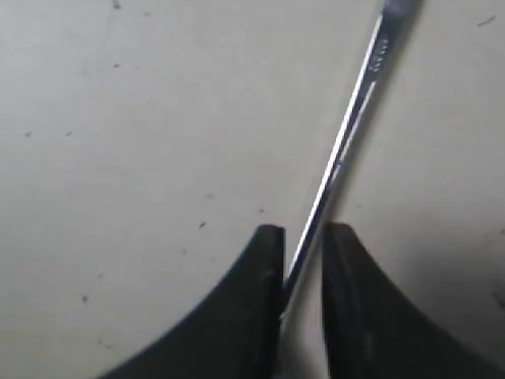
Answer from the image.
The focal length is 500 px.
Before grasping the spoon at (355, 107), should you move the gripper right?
yes

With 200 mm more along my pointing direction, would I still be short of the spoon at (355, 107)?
no

